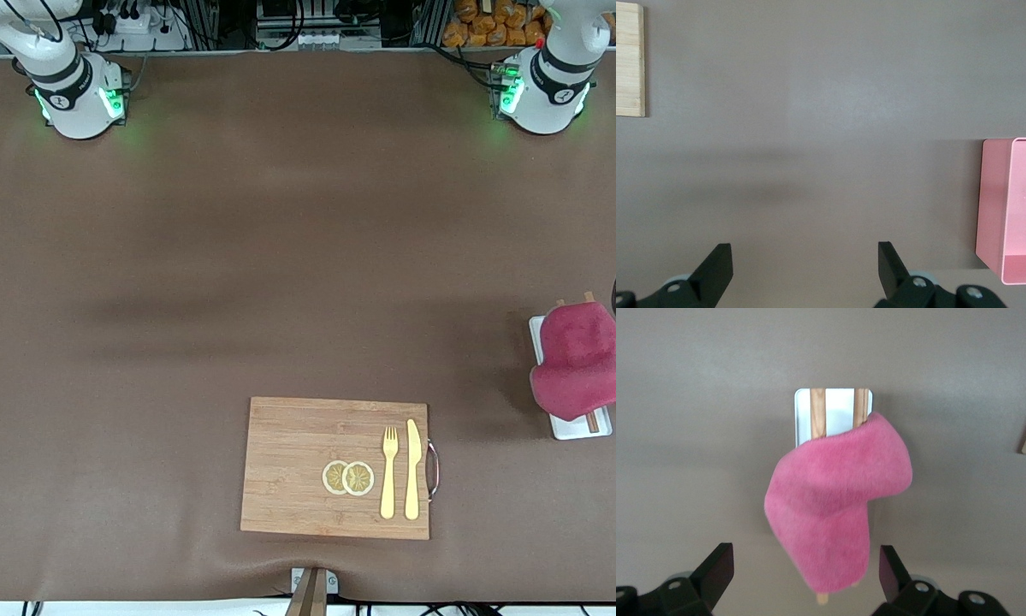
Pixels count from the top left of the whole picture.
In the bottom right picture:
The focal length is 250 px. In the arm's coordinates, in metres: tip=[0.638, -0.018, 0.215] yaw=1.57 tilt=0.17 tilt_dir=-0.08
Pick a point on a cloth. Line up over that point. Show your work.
Cloth: pixel (840, 500)
Going straight down, the gripper lands at: (813, 504)
Gap right in the picture ≈ 0.027 m
Gap up in the picture ≈ 0.004 m
Picture right, in the arm's axes = (cos(yaw), sin(yaw)) = (cos(1.57), sin(1.57)) = (0.001, 1.000)
Picture up, in the arm's axes = (-sin(yaw), cos(yaw)) = (-1.000, 0.001)
Move = gap right · picture right + gap up · picture up = 0.027 · (0.001, 1.000) + 0.004 · (-1.000, 0.001) = (-0.004, 0.027) m
Goal = tip + move = (0.638, -0.018) + (-0.004, 0.027) = (0.634, 0.009) m
Length of the move = √((-0.004)² + 0.027²) = 0.027 m
Lined up before moving (within 0.02 m)? 0.027 ≥ 0.02, so no
